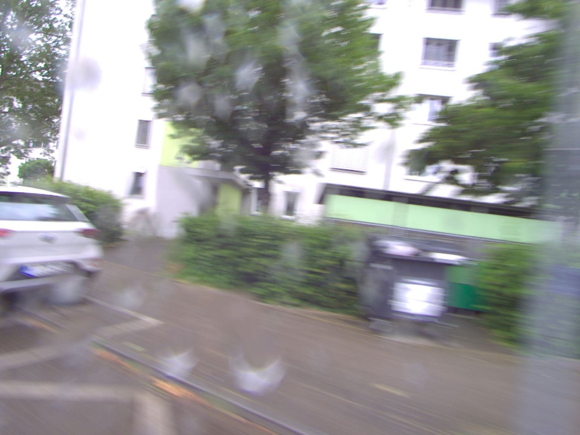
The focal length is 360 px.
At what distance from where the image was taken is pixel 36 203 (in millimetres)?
5495

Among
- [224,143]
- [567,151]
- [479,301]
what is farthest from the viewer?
[224,143]

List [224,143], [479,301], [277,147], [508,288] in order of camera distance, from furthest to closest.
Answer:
[224,143], [277,147], [479,301], [508,288]

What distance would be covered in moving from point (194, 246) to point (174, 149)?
9.93m

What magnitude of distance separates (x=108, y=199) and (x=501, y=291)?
11.3 m

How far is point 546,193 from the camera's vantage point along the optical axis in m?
9.71

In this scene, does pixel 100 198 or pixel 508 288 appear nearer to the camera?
pixel 508 288

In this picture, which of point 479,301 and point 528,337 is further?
point 479,301

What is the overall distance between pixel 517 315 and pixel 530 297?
0.52 m

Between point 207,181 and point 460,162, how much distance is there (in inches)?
395

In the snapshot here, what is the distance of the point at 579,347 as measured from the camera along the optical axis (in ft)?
17.8

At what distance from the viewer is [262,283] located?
21.3ft

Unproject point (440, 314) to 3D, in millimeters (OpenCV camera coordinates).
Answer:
(2168, 1357, 5287)

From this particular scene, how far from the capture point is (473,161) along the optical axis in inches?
324

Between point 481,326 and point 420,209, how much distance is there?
2.45m

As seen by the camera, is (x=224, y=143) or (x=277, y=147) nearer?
(x=277, y=147)

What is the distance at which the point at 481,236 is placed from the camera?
25.2 ft

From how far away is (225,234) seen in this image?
24.0 feet

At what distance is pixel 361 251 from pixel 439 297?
4.57ft

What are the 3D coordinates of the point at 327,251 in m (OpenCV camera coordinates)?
(0.65, 0.58, 6.38)

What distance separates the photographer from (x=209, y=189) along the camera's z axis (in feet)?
56.7

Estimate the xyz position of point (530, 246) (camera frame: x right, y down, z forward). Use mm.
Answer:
(4262, 502, 6596)

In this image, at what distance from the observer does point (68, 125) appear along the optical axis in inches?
732
